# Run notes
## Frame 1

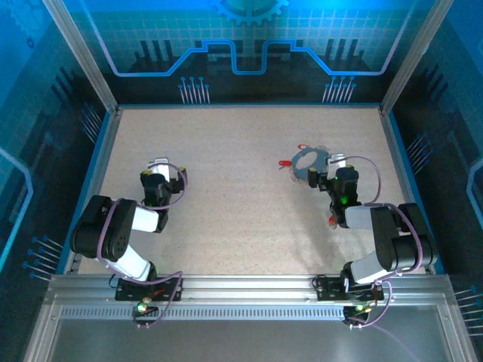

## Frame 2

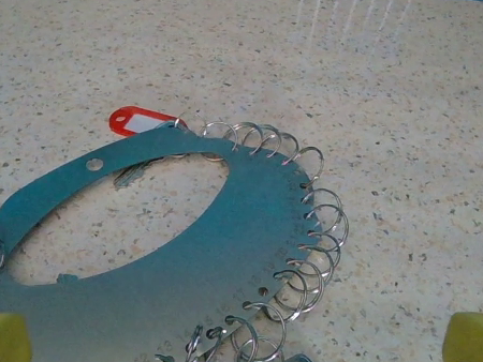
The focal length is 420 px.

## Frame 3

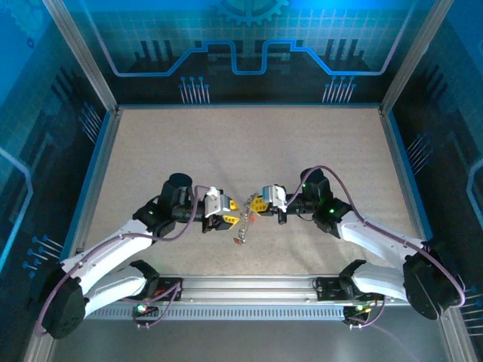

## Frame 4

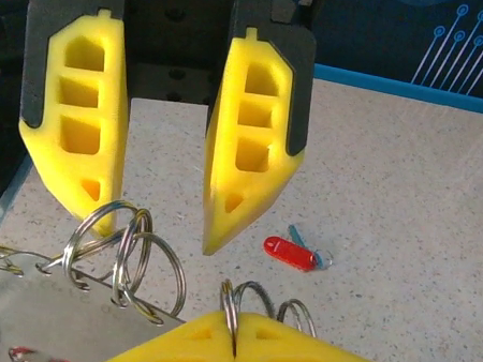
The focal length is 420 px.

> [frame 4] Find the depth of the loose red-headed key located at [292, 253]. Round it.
37 cm
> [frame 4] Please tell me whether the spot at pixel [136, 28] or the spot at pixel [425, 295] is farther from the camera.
the spot at pixel [425, 295]
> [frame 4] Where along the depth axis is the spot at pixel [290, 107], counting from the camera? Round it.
13 cm
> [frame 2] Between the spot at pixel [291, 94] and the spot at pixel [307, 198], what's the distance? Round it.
9 cm
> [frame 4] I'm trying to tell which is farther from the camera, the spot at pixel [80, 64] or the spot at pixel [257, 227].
the spot at pixel [257, 227]
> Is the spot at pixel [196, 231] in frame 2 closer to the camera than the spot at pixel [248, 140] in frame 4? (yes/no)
no
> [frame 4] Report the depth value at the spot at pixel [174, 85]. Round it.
17 cm
